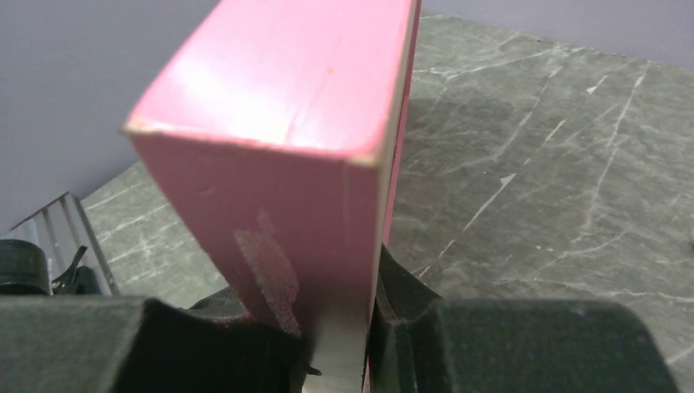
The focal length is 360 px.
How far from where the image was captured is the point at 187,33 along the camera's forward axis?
0.60 m

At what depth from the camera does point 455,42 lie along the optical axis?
0.62 meters

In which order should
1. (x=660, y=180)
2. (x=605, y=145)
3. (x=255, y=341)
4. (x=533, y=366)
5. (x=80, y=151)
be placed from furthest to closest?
(x=80, y=151)
(x=605, y=145)
(x=660, y=180)
(x=255, y=341)
(x=533, y=366)

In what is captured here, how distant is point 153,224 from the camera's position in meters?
0.51

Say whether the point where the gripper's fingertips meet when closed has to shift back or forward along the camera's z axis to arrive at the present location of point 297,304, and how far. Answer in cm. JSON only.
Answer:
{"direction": "back", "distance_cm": 7.9}

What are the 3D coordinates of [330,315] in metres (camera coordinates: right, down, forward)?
(-0.005, 0.025, 0.073)

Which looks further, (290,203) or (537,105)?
(537,105)

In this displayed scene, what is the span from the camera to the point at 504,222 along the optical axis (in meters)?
0.38

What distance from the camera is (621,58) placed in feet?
1.63

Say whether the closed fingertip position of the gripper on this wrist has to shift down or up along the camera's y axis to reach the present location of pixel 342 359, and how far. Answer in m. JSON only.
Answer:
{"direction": "down", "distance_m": 0.025}

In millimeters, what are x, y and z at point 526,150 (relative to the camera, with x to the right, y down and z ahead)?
(213, -55, 434)

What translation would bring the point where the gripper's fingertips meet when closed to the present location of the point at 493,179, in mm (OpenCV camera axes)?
(170, -36, 269)

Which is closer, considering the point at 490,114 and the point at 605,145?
the point at 605,145

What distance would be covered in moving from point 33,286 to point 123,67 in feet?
1.25

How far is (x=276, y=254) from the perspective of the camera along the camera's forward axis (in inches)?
2.25

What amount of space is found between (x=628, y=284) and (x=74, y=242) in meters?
0.69

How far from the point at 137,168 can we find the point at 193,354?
659 millimetres

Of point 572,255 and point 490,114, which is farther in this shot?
point 490,114

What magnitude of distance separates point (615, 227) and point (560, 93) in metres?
0.21

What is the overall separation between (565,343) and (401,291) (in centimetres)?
5.3

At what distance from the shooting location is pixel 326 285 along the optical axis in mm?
63

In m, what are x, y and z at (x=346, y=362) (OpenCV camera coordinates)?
(-0.002, 0.045, 0.095)

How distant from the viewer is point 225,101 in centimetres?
4.5

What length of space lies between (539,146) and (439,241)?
0.605ft

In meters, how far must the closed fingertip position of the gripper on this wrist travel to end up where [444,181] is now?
0.31

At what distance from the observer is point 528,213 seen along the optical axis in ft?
1.25

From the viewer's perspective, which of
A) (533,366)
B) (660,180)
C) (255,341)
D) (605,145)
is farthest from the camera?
(605,145)
